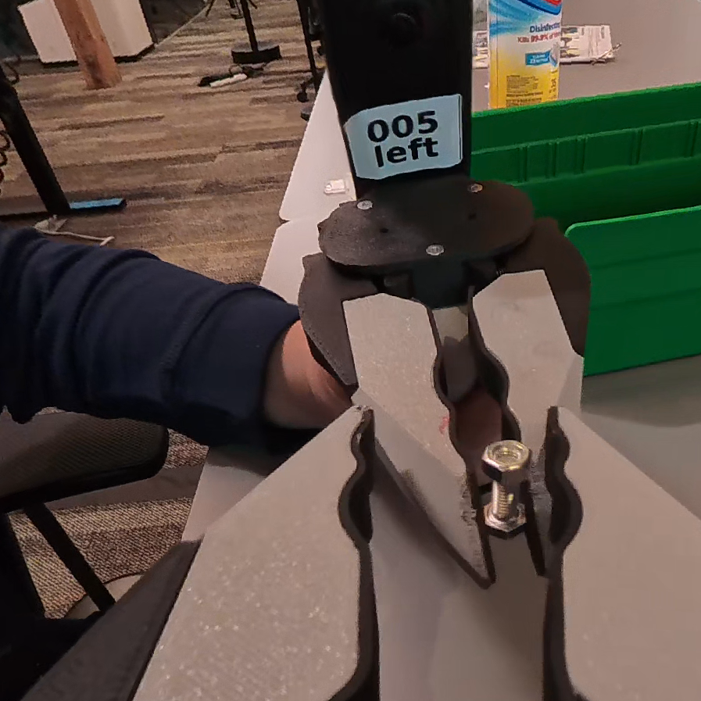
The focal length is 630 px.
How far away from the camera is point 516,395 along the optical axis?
0.162 meters

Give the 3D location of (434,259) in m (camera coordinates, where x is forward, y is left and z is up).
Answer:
(0.211, -0.029, 0.027)

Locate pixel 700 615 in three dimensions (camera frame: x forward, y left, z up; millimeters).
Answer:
(69, -44, -34)

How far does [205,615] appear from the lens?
80mm

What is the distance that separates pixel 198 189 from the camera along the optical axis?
323.0 cm

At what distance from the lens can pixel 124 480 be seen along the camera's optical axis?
19.09 inches

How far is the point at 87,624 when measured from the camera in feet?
1.642

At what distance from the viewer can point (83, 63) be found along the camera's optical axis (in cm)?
521.9

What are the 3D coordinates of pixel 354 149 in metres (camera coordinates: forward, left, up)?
(0.238, -0.004, 0.065)

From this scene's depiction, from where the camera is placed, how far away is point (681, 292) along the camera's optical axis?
1.113ft

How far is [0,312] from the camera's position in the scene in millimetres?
413

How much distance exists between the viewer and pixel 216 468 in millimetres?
362
